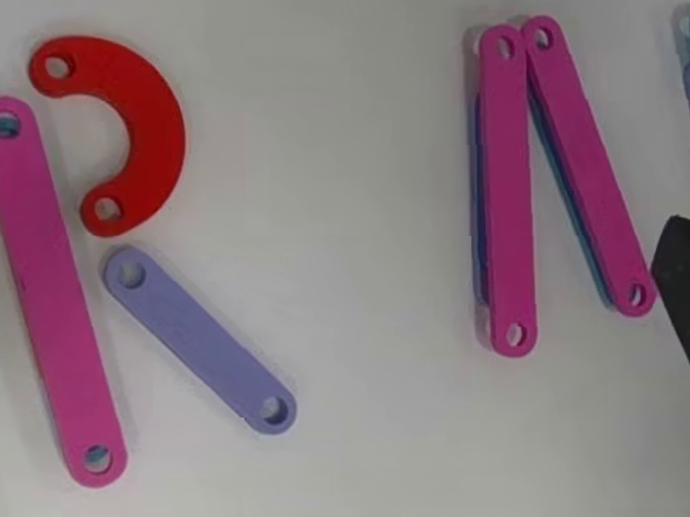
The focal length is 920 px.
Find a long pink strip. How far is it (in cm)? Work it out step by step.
Location: (500, 46)
Edges: (500, 26), (512, 355)
Span in pixels = √((512 - 500)² + (355 - 26)²) = 329 px
Actual span ≈ 13.0 cm
Distance = focal length · actual span / span in pixels = 920 · 13.0 / 329 = 36.4 cm
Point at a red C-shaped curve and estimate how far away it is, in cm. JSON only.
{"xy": [95, 67], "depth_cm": 31.2}
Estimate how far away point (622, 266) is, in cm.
37.6
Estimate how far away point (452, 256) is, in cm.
36.1
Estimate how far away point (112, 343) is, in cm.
31.6
